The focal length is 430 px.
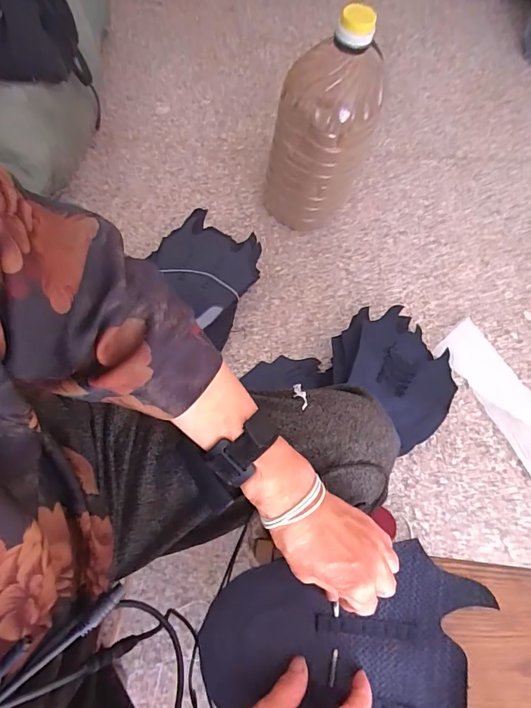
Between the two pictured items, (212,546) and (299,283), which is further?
(299,283)

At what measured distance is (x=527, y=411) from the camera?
0.89m

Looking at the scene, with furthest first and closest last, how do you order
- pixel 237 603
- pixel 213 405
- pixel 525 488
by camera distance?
pixel 525 488 → pixel 237 603 → pixel 213 405

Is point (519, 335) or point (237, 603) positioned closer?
point (237, 603)

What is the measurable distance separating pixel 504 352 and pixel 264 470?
82.0 cm

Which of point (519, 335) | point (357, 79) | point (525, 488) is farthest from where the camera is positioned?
point (519, 335)

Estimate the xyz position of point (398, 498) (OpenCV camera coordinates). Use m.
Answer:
(0.249, 0.280, 0.812)

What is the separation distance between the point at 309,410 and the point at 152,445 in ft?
0.51

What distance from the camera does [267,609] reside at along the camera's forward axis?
36.8 centimetres

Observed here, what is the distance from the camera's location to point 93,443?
1.300ft

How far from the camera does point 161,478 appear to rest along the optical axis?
0.40 m

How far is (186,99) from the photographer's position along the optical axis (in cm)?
111.6

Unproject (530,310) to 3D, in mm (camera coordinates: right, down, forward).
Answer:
(580, -88, 989)

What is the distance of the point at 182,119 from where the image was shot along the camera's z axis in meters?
1.10

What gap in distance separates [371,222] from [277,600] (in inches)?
34.36

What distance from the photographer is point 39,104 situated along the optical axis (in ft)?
2.74

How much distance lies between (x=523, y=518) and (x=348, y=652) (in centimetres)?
61.3

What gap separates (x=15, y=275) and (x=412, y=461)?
792 millimetres

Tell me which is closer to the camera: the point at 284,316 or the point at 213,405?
the point at 213,405

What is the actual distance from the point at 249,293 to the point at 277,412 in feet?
1.88

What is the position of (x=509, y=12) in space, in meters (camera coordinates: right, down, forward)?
(0.658, -0.920, 1.277)

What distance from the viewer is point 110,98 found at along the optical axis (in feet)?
3.59

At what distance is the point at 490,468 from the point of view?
33.49 inches
